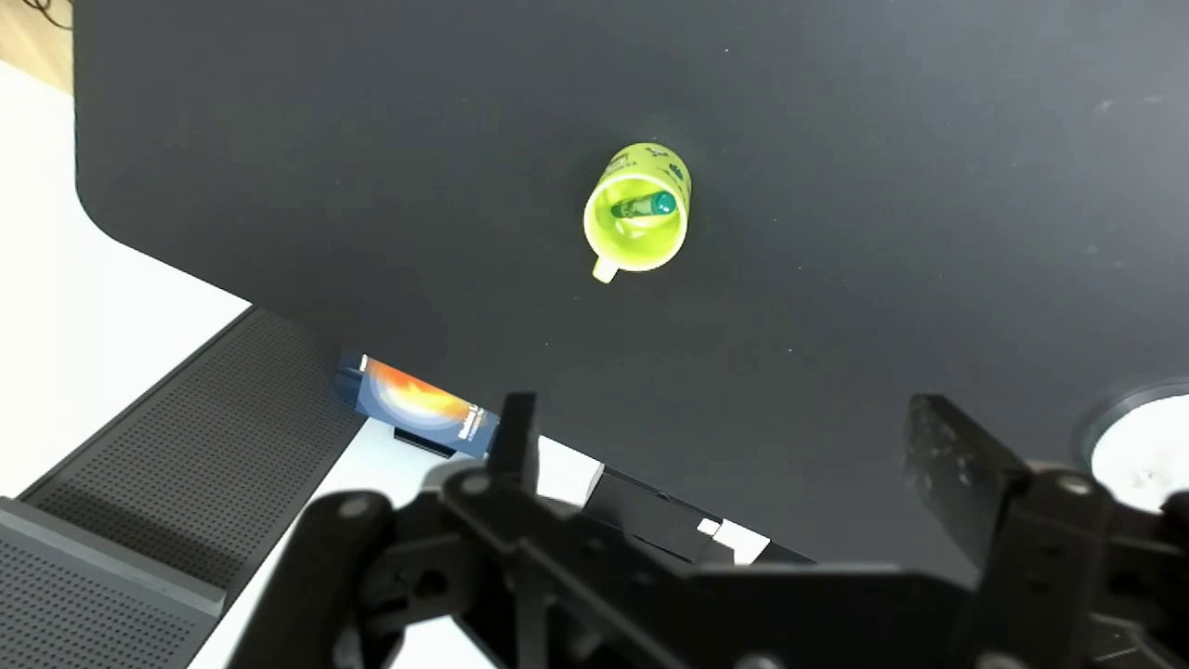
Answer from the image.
[request] I want to know how far the green marker is from the camera. Report lengths in cm.
[reply] about 54.7 centimetres
[request] Is the yellow-green mug cup more than 5 centimetres wide, edge to edge?
[reply] yes
